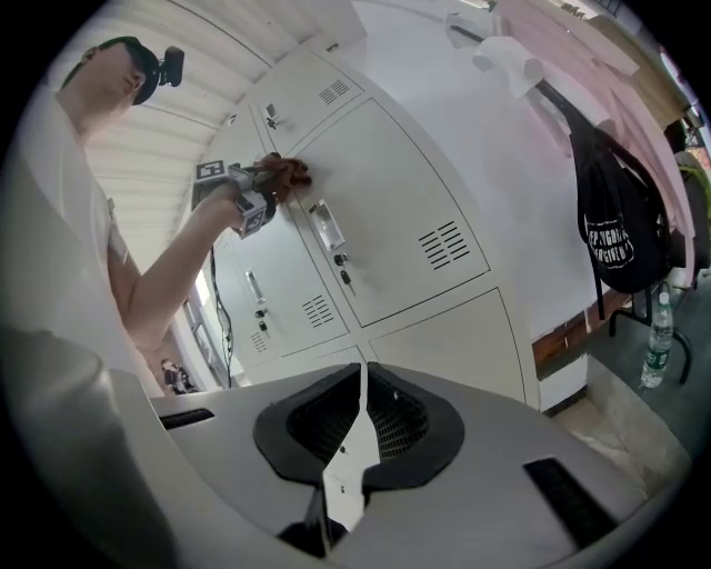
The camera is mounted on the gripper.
Relative to the camera, the point at x=394, y=218 sits at a depth of 0.272 metres.
Relative to the camera, the point at x=270, y=353 sits at a depth of 0.453 metres.
Relative to the camera, the point at x=349, y=425 sits at a depth of 0.089 metres.
Relative to the camera, the point at x=293, y=173 sits at a depth of 0.310 metres.
Relative to the camera, the point at x=408, y=180 sits at a depth of 0.253 metres.
Relative to the camera, the point at x=434, y=162 sits at a depth of 0.232 metres.
The camera sees the point at x=462, y=178 at a depth of 0.221 metres.
The point at x=434, y=162 and the point at x=270, y=353 are 0.617 metres apart.
